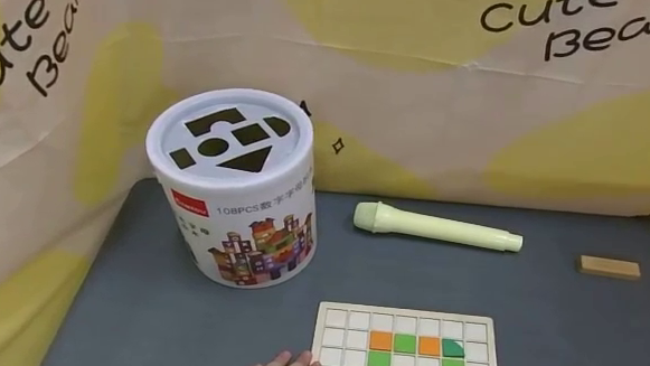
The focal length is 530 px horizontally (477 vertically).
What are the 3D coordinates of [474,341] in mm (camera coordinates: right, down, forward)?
(186, 218, 634)

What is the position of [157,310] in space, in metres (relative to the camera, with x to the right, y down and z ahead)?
(-0.212, 0.179, 0.655)

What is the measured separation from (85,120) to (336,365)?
43.3 centimetres

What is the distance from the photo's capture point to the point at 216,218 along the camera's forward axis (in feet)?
1.891

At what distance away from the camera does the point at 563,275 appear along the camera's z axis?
2.330 ft

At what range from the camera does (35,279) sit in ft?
2.010

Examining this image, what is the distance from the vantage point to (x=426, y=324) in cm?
65.6

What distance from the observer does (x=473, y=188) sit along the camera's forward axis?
749 millimetres

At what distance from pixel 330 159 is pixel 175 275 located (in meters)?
0.271

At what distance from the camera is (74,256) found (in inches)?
27.30

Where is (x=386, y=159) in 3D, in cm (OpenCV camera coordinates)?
(8.5, -3.5, 73.7)

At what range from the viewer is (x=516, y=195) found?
74.2 cm

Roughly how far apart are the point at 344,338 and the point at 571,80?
42.0 centimetres

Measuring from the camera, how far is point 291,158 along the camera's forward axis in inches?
22.76

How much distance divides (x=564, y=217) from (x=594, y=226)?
0.145ft

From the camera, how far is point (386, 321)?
2.150ft
